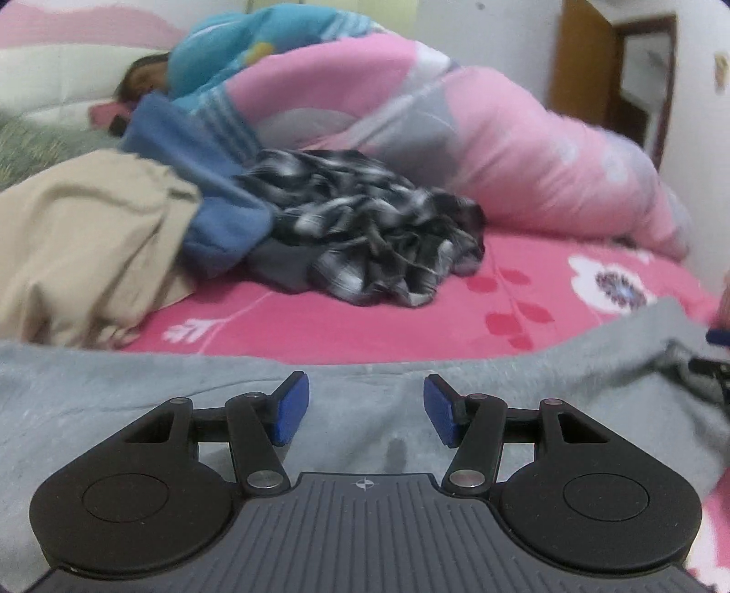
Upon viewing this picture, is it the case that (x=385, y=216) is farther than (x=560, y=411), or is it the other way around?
(x=385, y=216)

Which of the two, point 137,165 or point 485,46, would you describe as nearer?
point 137,165

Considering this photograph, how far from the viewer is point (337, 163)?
454 millimetres

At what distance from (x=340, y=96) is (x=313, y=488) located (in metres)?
0.533

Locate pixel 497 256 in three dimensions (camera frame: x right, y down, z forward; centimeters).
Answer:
(19.6, -6.7, 48.7)

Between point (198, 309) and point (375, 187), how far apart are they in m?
0.280

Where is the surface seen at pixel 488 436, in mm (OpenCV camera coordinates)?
(31, 35, 79)

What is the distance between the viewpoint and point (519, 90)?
0.577m

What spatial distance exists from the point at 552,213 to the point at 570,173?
93 millimetres

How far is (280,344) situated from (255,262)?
10.9 centimetres

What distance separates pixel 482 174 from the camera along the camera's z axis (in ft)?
1.642

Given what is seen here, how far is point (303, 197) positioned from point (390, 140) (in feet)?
0.579

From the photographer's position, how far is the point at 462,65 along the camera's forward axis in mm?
506

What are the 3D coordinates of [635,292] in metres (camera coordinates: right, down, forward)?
(0.475, -0.015, 0.469)

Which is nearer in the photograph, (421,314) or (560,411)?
(560,411)

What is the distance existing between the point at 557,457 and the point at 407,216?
1.153 ft

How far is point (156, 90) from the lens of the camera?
2.272ft

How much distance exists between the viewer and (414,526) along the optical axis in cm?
5.0

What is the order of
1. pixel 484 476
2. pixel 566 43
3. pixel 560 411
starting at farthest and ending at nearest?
pixel 566 43 > pixel 560 411 > pixel 484 476

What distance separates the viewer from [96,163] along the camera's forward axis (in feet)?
0.800

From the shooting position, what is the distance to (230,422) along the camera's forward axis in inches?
3.31

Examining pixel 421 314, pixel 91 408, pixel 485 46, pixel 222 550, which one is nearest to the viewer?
pixel 222 550

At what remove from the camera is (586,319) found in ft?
1.229
